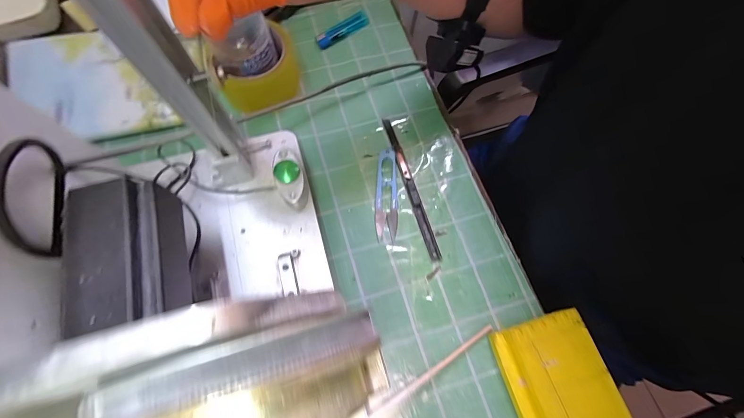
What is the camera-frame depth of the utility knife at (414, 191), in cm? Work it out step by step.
Opposite edges: (385, 119), (438, 262)
Actual size across the view ~ 16.8 cm
Size in the image = sqrt((438 - 385)**2 + (262 - 119)**2) = 153 px
Focal length ~ 310 px
Depth = focal length * actual size / size in the image = 310 * 16.8 / 153 = 34.0 cm
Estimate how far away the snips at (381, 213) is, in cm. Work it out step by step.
Opposite edges: (390, 148), (390, 243)
Actual size across the view ~ 10.3 cm
Size in the image = 243 - 148 = 95 px
Depth = focal length * actual size / size in the image = 310 * 10.3 / 95 = 33.6 cm
